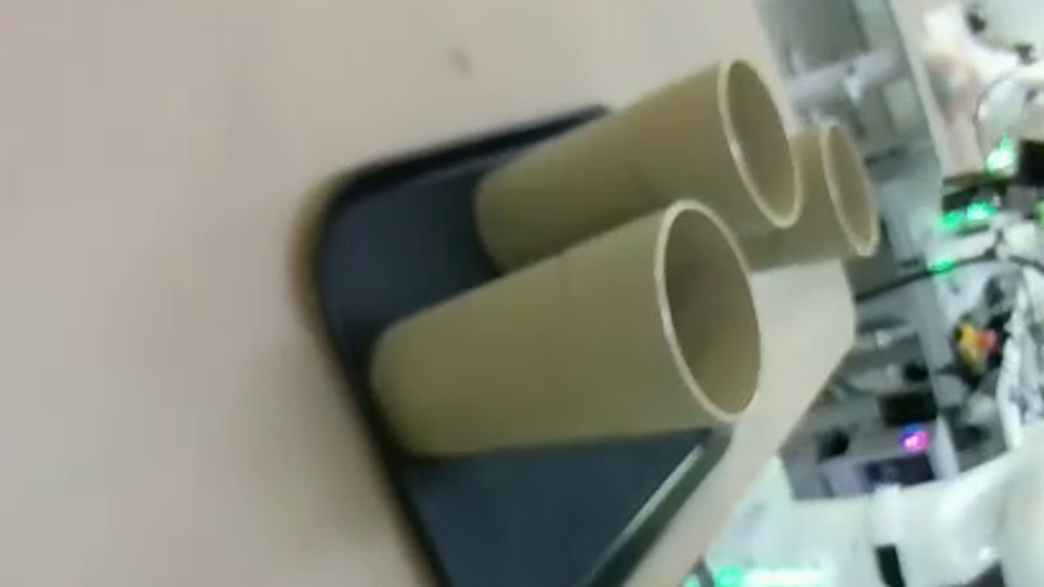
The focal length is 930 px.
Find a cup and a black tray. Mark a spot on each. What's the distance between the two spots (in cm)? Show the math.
Cup: at (626, 333), depth ≈ 32.1 cm
Black tray: at (537, 537), depth ≈ 48.5 cm
Difference in the image plane ≈ 11.1 cm
Depth difference = 48.5 - 32.1 = 16.4 cm
Straight-line distance = √(difference in the image plane² + depth difference²) = √(11.1² + 16.4²) = 19.8 cm
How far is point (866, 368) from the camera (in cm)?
287.1
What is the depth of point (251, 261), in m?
0.360
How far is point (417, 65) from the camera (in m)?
0.470
